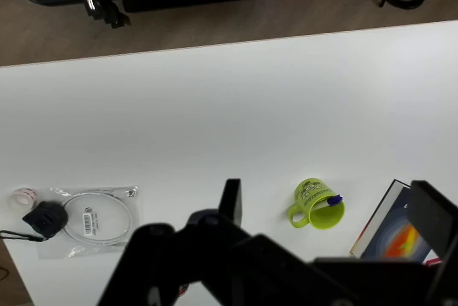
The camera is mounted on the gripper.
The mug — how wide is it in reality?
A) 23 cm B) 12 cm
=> B
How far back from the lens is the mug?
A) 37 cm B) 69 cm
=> B
